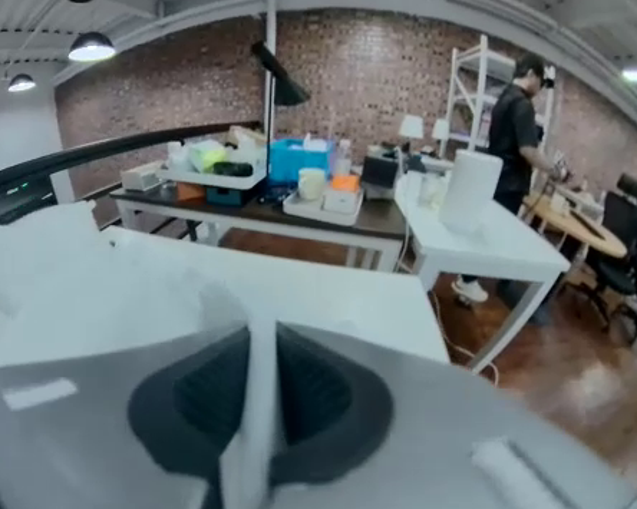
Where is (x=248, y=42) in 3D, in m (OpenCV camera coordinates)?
(-0.710, -2.570, 1.766)

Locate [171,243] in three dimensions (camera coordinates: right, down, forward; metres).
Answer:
(-0.343, -0.018, 0.432)

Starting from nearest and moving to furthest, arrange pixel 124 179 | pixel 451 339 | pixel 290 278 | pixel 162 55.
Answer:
pixel 290 278
pixel 124 179
pixel 451 339
pixel 162 55

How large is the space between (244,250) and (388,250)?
1350mm

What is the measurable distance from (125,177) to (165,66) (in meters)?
2.943

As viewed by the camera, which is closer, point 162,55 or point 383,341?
point 383,341

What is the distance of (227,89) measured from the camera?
6.896 feet

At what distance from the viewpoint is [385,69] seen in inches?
75.64

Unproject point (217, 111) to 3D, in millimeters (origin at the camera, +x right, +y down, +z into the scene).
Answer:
(-1291, -1918, 2262)

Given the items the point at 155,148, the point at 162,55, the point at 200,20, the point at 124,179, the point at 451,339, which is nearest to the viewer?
the point at 124,179

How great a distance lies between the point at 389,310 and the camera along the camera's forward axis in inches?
14.47

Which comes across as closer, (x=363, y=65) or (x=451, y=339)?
(x=451, y=339)

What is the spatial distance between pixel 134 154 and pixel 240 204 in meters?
3.853

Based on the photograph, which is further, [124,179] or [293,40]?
[293,40]

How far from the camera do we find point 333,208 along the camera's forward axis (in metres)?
0.631

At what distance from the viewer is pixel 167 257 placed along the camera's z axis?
0.391m

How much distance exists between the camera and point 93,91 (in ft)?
6.184

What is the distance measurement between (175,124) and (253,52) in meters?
3.053

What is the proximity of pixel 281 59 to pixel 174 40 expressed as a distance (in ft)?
5.599

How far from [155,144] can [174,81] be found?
7.826 feet

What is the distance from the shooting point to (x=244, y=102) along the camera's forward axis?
2.204m

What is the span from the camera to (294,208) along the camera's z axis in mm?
628

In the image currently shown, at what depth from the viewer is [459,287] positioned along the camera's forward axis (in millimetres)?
1553
